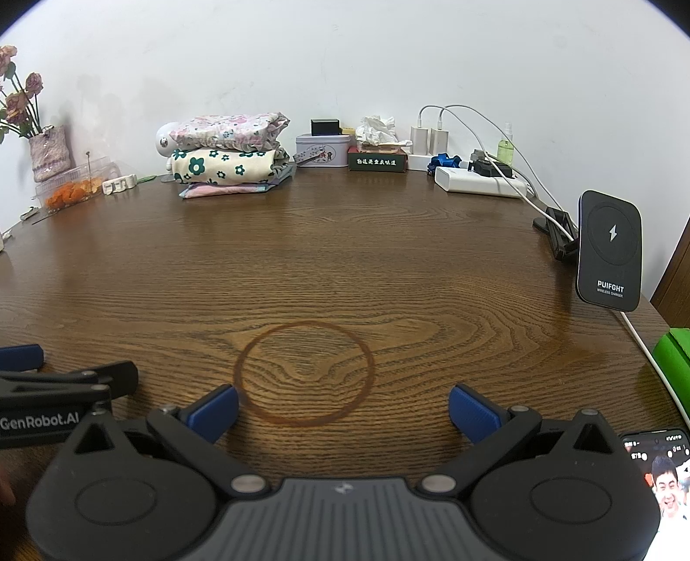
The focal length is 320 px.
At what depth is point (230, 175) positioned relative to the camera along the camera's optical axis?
44.0 centimetres

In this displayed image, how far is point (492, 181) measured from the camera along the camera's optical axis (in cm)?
46.5

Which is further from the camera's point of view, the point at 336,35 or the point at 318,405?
the point at 336,35

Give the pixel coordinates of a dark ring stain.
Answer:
[305,375]

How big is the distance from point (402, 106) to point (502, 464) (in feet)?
2.262

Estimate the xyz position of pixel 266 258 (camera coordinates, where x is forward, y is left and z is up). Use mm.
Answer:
(284, 69, 20)

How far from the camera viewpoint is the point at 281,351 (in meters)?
0.185

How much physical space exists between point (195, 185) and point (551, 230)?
20.20 inches

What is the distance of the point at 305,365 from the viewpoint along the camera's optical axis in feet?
0.574

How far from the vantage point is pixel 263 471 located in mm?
119

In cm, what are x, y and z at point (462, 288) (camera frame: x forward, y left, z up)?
(24.3, -9.2, -0.5)

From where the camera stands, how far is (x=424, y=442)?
13.2 centimetres

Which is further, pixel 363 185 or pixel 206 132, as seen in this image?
pixel 363 185

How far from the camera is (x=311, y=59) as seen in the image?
0.573 meters

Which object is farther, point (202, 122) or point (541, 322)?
point (202, 122)

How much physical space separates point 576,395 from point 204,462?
19.3 cm

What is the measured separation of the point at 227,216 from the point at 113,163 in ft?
2.104

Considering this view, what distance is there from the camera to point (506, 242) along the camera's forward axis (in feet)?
1.058
